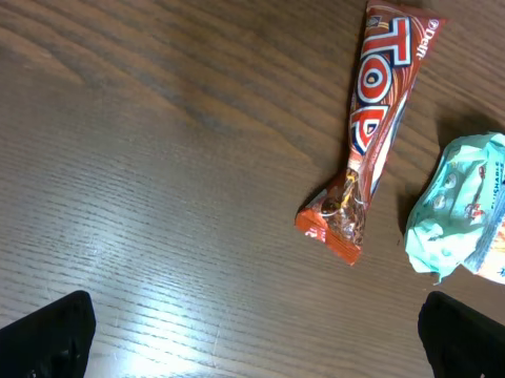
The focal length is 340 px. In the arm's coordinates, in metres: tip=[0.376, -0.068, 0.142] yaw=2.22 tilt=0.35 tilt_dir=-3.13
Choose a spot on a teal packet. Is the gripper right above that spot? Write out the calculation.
Teal packet: pixel (453, 208)
Where the gripper would land: (208, 199)
Error right in the image ≈ 0.170 m
Error up in the image ≈ -0.003 m
Image right, in the arm's axes = (cos(yaw), sin(yaw)) = (cos(2.22), sin(2.22)) = (-0.605, 0.797)
Image up, in the arm's axes = (-sin(yaw), cos(yaw)) = (-0.797, -0.605)
Move = error right × image right + error up × image up = 0.170 × (-0.605, 0.797) + (-0.003) × (-0.797, -0.605) = (-0.100, 0.137) m
Goal = tip + move = (0.376, -0.068) + (-0.100, 0.137) = (0.276, 0.069) m
Length of the move = √((-0.100)² + 0.137²) = 0.170 m
Lined up (within 0.02 m)? 0.170 ≥ 0.02, so no
